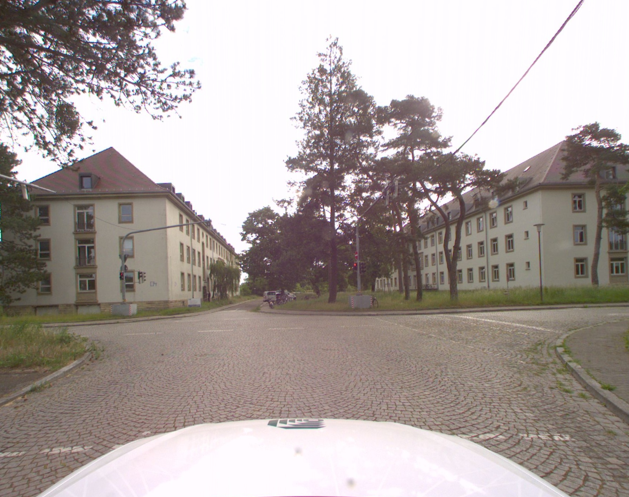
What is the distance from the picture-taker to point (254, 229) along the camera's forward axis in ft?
143

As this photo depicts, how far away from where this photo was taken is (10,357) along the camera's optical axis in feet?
21.8

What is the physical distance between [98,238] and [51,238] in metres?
4.72

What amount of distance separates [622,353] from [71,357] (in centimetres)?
1205

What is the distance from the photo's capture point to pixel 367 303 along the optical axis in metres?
24.2

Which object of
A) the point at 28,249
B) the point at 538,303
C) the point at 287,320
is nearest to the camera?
the point at 287,320

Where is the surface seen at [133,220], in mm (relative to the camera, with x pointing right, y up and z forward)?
(-18627, 2741, 34251)

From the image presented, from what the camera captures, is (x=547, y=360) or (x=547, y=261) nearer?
(x=547, y=360)

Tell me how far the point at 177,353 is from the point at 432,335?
782cm

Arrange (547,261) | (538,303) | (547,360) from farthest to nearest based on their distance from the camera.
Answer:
(547,261)
(538,303)
(547,360)

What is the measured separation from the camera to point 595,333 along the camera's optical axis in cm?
1033

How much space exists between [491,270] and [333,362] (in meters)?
47.0

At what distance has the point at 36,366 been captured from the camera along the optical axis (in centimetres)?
652

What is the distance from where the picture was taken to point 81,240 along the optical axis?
3378 centimetres

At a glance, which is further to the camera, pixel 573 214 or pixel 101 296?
pixel 573 214

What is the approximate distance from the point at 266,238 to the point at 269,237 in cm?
70

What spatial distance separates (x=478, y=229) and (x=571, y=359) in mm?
48022

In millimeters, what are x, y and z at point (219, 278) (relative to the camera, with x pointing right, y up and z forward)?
(-15319, -4704, 52967)

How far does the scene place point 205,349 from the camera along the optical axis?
9.06 meters

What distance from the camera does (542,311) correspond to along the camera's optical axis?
1912 centimetres

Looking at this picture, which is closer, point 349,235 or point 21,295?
point 349,235

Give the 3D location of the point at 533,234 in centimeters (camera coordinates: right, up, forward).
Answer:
(2431, 134, 4066)

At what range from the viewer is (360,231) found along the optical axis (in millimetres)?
27569
